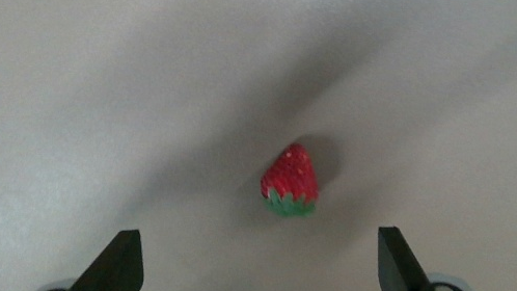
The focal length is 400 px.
[request] Planning a pinch grasp on the red strawberry at 290,190: how wide is it?
[reply] Roughly 2.8 cm
